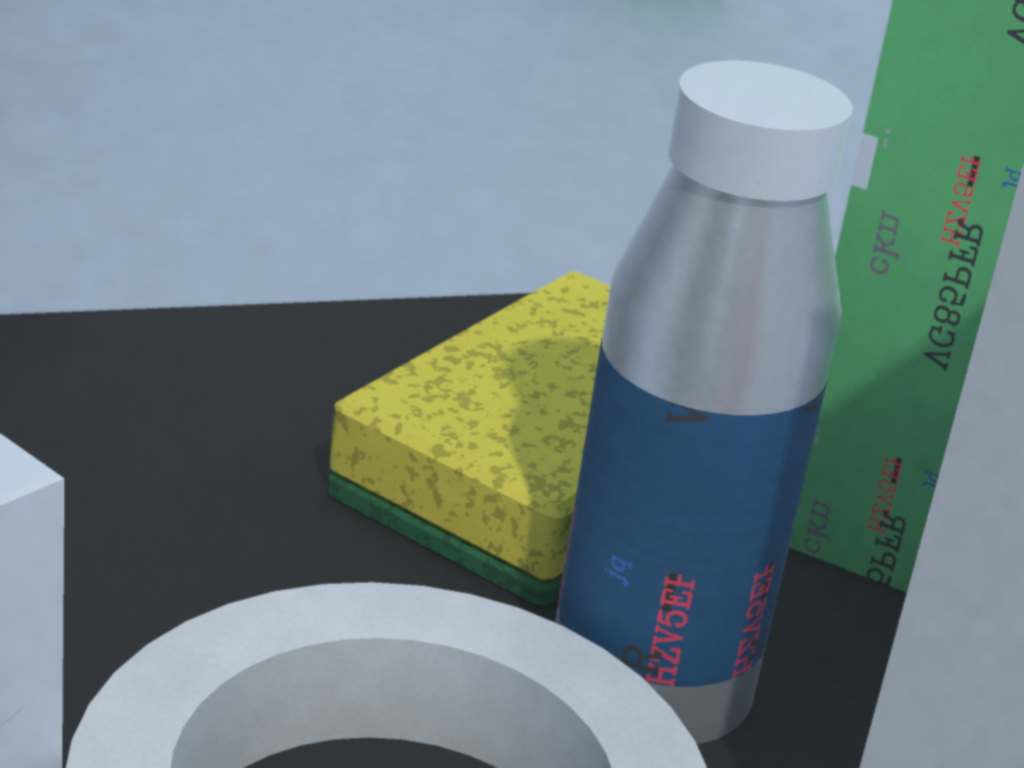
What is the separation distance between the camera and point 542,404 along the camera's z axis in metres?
0.45

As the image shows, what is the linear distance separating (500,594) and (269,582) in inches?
1.93

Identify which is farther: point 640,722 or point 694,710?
point 694,710

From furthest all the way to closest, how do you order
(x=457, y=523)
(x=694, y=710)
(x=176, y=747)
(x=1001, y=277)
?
(x=457, y=523), (x=694, y=710), (x=176, y=747), (x=1001, y=277)

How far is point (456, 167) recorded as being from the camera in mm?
2229

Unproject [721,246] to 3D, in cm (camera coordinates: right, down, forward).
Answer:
(3.6, -2.4, 34.4)

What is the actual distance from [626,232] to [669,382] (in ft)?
5.89

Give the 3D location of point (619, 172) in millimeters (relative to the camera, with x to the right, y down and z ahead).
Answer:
(121, -239, 2270)

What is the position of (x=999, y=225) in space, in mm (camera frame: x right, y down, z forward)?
(97, -32, 401)

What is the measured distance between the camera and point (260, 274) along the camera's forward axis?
1961mm

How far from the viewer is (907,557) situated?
44.3 centimetres

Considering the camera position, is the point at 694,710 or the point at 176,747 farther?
the point at 694,710

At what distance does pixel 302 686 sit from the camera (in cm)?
37.3

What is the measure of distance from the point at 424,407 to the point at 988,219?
127 millimetres

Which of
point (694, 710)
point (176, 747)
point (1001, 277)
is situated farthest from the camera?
point (694, 710)

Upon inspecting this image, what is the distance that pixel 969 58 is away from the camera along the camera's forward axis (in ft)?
1.28

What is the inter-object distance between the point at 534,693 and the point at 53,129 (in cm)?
191.8

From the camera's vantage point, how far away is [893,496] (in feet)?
1.44

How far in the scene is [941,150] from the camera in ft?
1.31

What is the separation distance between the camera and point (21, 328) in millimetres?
501

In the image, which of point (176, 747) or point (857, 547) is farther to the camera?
point (857, 547)

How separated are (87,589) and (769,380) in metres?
0.15

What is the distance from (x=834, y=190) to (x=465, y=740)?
6.477 feet
